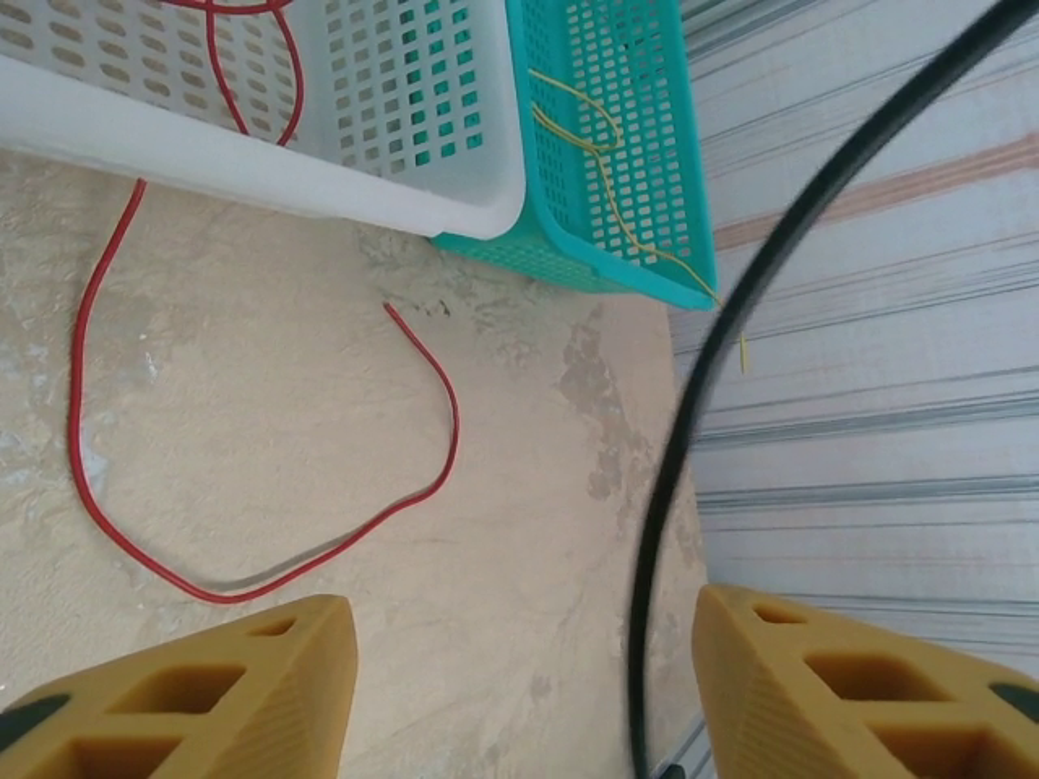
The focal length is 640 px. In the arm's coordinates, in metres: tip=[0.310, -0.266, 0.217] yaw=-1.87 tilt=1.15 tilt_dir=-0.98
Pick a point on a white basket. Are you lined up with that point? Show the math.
White basket: at (406, 142)
Where the gripper would land if it went straight down: (21, 604)
Error right in the image ≈ 0.091 m
Error up in the image ≈ 0.212 m
Image right, in the arm's axes = (cos(yaw), sin(yaw)) = (cos(-1.87), sin(-1.87)) = (-0.295, -0.956)
Image up, in the arm's axes = (-sin(yaw), cos(yaw)) = (0.956, -0.295)
Move = error right * image right + error up * image up = 0.091 * (-0.295, -0.956) + 0.212 * (0.956, -0.295) = (0.176, -0.150) m
Goal = tip + move = (0.310, -0.266) + (0.176, -0.150) = (0.486, -0.416) m
Distance to move = sqrt(0.176^2 + (-0.150)^2) = 0.231 m
Lined up (within 0.02 m)? 0.231 >= 0.02, so no
